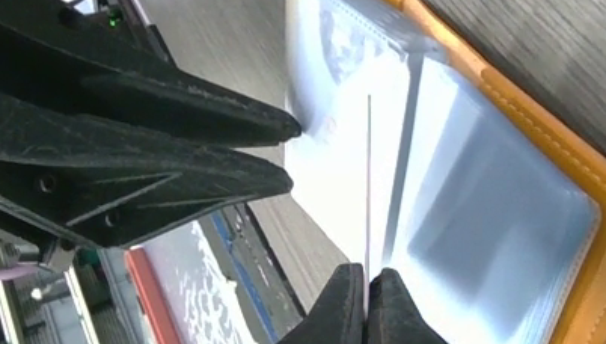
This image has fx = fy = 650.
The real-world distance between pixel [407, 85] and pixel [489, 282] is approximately 54 millimetres.
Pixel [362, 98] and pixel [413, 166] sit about 26 millimetres from each other.
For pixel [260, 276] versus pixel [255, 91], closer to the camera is pixel [255, 91].
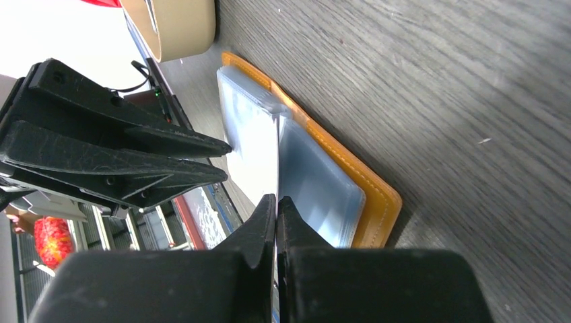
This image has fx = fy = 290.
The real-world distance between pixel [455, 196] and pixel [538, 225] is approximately 21 millimetres.
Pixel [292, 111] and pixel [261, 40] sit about 47 millimetres from each other.
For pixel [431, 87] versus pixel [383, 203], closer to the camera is pixel [431, 87].
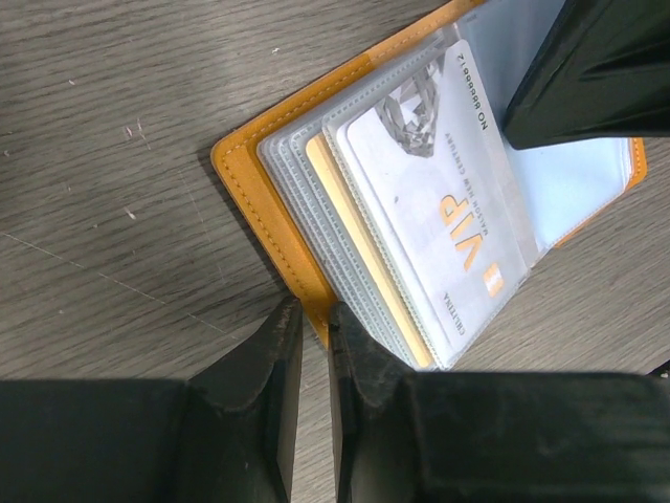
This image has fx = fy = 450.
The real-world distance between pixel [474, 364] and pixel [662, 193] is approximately 122 millimetres.
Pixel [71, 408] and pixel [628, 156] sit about 207 millimetres from each other.
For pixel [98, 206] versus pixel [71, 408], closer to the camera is pixel [71, 408].
